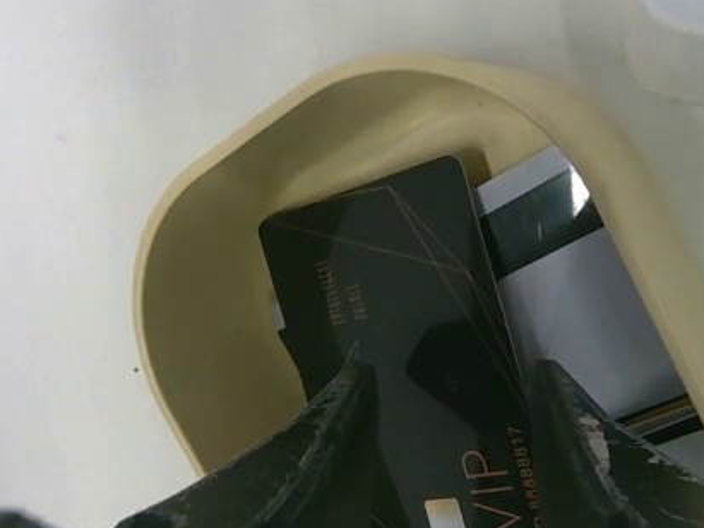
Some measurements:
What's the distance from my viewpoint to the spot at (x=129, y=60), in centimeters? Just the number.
19.5
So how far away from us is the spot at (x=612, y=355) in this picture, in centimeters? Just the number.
13.3
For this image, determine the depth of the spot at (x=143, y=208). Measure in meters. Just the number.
0.204
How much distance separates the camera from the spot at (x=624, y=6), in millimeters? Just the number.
131
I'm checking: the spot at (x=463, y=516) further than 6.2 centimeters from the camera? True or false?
True
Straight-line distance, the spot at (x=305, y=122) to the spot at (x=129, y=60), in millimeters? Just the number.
70
